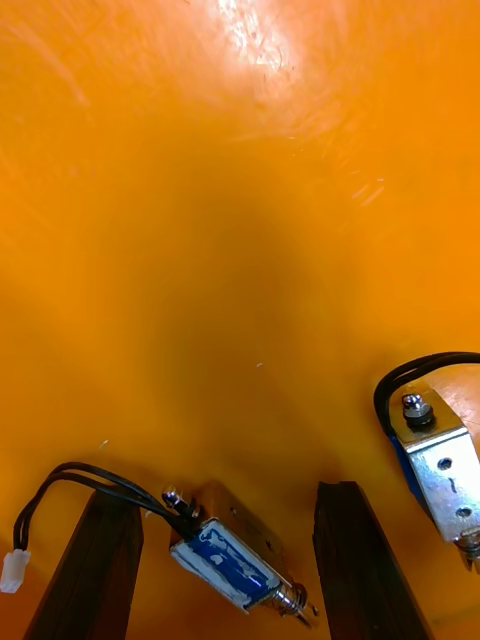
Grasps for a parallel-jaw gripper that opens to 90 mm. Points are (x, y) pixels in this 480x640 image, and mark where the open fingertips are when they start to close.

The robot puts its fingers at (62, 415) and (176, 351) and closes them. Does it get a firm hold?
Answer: No

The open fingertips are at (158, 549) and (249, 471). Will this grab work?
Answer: Yes

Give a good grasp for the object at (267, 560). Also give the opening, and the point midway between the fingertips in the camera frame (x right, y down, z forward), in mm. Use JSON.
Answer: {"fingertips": [[190, 579], [284, 491]], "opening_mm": 40, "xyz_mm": [1, 62, 105]}

